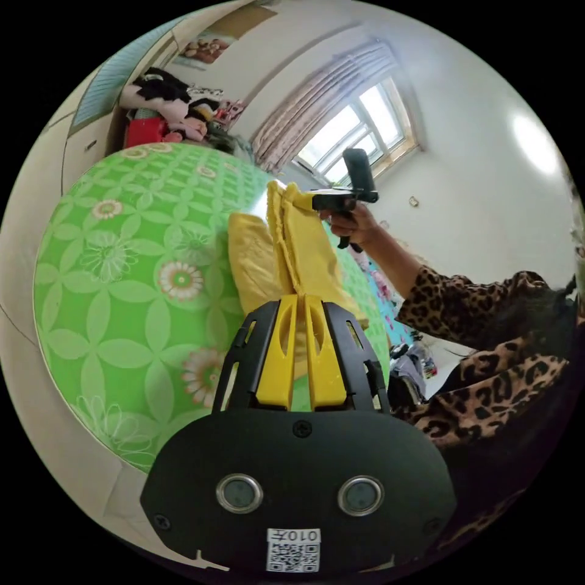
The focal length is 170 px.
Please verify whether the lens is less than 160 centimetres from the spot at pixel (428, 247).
Nope
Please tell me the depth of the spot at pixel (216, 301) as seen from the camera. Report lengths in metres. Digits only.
0.241
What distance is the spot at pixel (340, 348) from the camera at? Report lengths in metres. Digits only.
0.081
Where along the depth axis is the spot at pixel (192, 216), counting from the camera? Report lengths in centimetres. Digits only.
28.9
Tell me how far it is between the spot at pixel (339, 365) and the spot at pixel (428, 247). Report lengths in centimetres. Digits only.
326.2
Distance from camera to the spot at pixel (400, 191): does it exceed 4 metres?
Nope
